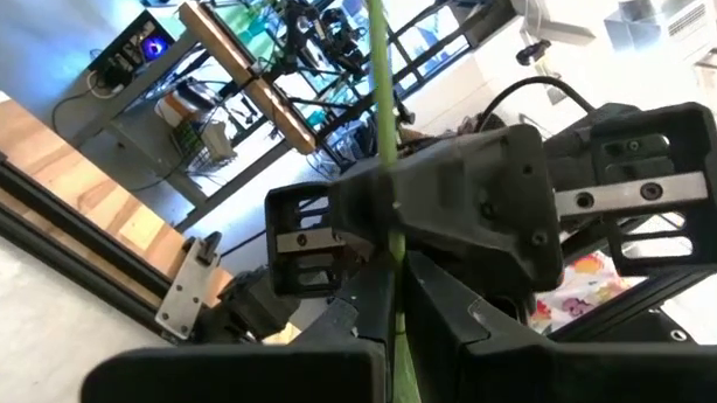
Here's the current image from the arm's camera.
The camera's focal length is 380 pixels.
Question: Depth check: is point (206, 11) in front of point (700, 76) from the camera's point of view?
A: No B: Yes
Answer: B: Yes

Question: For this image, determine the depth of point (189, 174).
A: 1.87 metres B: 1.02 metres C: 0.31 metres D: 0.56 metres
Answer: A: 1.87 metres

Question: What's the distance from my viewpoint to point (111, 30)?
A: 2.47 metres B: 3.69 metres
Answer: A: 2.47 metres

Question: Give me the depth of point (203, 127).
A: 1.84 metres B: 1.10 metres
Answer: A: 1.84 metres

